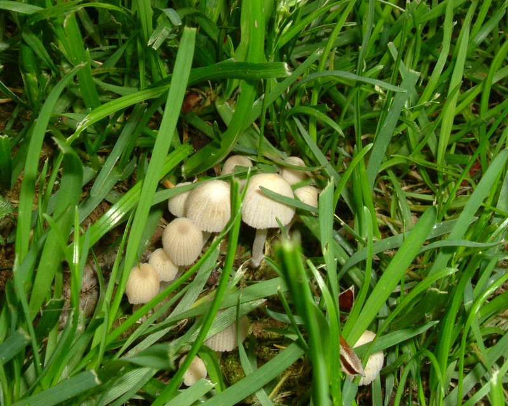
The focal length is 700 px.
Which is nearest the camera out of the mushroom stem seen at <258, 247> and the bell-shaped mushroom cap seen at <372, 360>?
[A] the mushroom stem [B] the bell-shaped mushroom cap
B
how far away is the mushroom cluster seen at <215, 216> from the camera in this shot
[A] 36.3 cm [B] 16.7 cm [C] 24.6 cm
B
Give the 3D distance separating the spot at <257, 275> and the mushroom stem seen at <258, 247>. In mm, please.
9 mm
